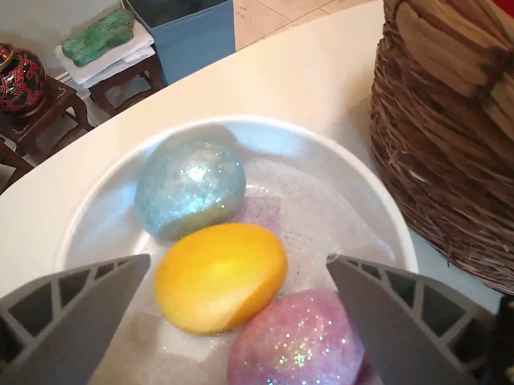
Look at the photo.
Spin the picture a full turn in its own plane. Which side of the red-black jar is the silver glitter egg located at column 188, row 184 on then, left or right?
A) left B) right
B
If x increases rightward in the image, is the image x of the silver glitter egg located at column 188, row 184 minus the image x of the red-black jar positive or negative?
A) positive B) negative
A
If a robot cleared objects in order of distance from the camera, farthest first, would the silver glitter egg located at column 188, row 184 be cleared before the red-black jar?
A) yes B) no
B
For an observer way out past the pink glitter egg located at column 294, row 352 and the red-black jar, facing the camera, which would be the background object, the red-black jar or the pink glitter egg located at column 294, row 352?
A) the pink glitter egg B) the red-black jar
A
